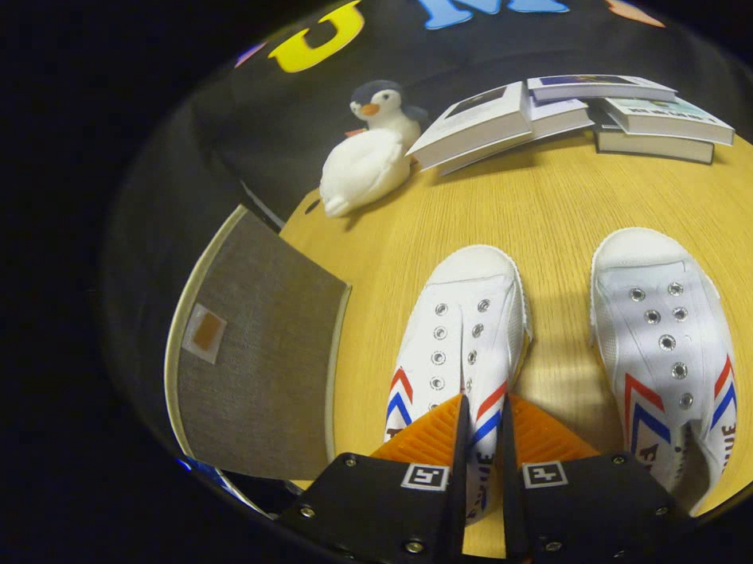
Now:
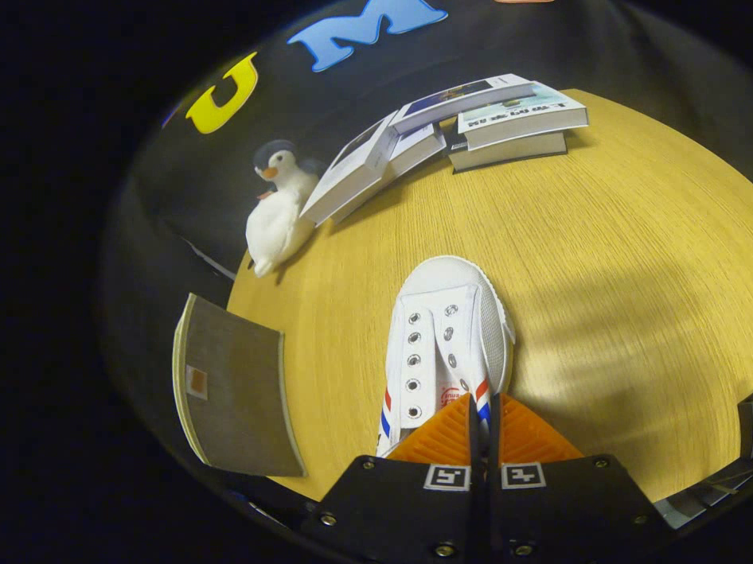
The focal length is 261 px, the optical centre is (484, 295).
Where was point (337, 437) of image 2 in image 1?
hidden
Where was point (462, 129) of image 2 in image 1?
[623, 111]
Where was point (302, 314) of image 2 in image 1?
[383, 267]
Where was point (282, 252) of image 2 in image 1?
[367, 193]
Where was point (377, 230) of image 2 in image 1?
[509, 187]
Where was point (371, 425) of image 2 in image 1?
hidden
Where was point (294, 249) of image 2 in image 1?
[383, 192]
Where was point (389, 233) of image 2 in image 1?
[528, 193]
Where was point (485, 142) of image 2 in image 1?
[642, 131]
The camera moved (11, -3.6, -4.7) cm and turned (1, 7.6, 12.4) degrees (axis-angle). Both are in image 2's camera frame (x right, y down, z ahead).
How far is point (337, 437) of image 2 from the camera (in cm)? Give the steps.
Same point in image 1: hidden, so can't triangulate
Depth ≈ 22.4 cm
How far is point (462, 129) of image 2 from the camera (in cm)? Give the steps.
Same point in image 1: (623, 111)
Lens distortion: too large to triangulate
Depth ≈ 26.6 cm
